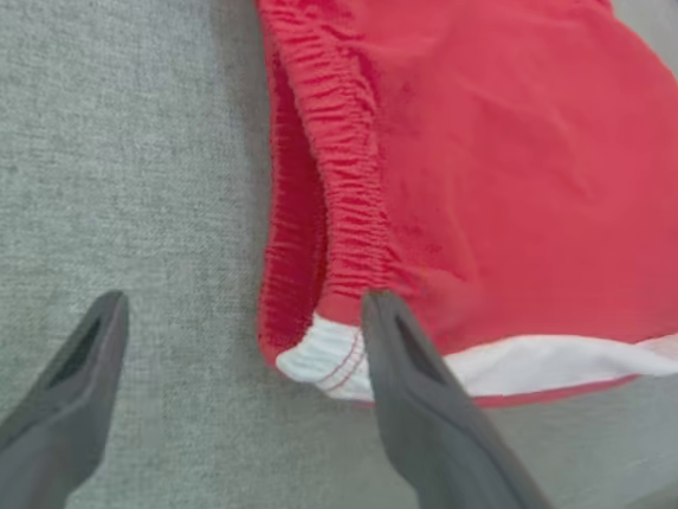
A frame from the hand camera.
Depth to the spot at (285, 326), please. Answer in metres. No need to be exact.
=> Around 0.15 metres
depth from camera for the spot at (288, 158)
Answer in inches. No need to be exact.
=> Around 6 inches
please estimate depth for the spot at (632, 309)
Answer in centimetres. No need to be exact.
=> Around 28 centimetres
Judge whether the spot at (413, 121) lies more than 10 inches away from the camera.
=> No
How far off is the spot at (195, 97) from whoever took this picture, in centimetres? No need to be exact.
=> Around 16 centimetres
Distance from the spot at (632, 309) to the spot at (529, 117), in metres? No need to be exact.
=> Around 0.10 metres
